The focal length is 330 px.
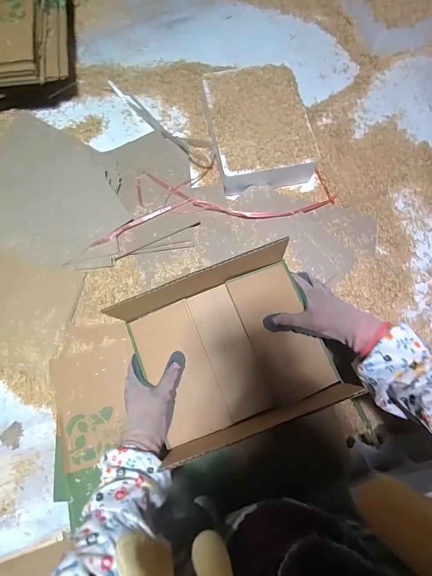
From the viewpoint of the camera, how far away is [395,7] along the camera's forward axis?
708mm

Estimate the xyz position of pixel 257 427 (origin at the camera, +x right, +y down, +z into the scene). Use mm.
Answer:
(56, 189, 452)

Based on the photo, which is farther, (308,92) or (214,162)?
(308,92)

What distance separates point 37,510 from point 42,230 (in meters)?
0.475

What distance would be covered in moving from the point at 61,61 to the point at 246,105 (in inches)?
14.78

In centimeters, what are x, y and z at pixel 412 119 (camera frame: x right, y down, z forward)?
(43.0, -37.0, 73.1)

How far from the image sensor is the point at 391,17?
703mm

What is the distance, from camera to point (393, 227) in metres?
0.660

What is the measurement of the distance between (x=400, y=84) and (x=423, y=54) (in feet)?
0.323

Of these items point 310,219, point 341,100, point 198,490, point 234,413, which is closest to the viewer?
point 234,413

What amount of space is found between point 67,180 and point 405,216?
679 mm

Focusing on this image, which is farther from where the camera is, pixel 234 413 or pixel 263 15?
pixel 263 15

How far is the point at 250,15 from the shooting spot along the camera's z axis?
2.645 feet

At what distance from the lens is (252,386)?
0.451m

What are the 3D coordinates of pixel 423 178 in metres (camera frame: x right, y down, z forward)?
(0.430, -0.228, 0.692)

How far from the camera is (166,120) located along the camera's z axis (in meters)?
0.723

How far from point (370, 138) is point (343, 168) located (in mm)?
108

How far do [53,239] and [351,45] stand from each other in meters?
0.787

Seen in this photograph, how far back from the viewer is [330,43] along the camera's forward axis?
78.4 cm

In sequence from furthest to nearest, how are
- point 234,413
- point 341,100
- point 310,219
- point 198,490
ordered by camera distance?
point 341,100, point 310,219, point 198,490, point 234,413

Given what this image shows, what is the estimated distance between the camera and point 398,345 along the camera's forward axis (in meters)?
0.375

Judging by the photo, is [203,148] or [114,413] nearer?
[114,413]

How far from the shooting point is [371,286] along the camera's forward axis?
619 millimetres
